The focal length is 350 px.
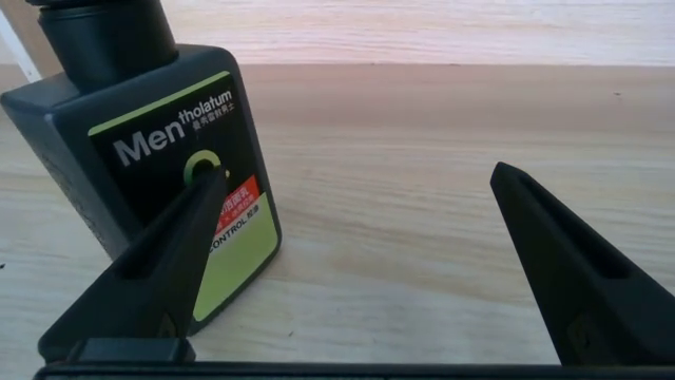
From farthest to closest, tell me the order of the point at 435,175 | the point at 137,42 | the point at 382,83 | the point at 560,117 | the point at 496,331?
the point at 382,83 → the point at 560,117 → the point at 435,175 → the point at 496,331 → the point at 137,42

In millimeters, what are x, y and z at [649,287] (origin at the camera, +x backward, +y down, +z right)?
(-73, 19, 66)

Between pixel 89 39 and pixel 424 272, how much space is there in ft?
0.519

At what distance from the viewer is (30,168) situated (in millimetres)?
263

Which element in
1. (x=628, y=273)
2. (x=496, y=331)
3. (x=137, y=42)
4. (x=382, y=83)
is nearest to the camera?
(x=628, y=273)

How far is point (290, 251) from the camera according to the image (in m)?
0.188

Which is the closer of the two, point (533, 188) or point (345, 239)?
point (533, 188)

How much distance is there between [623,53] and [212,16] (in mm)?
420

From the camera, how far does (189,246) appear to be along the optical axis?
9.4 cm

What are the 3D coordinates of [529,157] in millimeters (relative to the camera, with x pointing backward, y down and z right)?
(-240, -26, 134)

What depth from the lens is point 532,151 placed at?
246mm

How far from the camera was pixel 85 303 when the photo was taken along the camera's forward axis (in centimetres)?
7.1

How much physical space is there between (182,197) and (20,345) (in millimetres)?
130

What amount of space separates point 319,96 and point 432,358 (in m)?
0.252

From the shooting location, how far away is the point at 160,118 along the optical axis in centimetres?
10.7

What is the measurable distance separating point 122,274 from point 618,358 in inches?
4.14

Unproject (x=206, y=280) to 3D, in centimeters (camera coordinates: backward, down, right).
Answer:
(-14.6, 3.6, -5.5)

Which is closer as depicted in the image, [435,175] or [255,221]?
[255,221]

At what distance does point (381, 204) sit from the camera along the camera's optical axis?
0.212 meters

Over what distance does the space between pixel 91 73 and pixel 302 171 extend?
153 millimetres

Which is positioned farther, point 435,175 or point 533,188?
point 435,175

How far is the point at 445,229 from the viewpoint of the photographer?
193 mm

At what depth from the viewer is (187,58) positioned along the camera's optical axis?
110 millimetres
